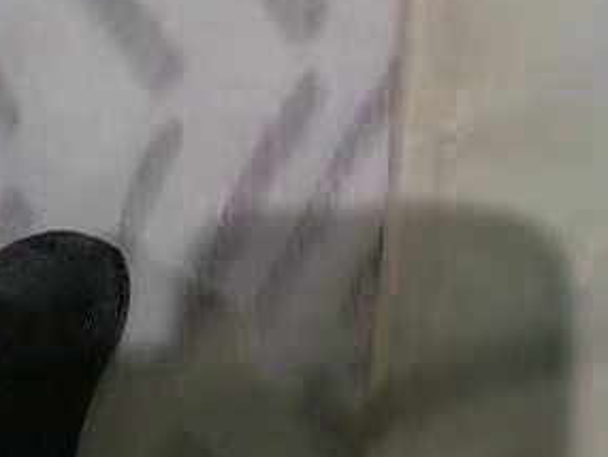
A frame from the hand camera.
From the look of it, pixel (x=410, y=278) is 4.2 inches from the camera.
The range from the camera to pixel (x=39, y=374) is 3.1 inches.
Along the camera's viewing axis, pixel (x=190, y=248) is 4.2 inches out.
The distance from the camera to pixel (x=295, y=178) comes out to 4.3 inches.
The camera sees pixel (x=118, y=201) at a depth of 4.3 inches.
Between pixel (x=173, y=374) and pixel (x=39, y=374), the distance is 1.1 inches.
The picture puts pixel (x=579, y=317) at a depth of 4.2 inches.
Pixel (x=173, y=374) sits 4.2 inches from the camera.
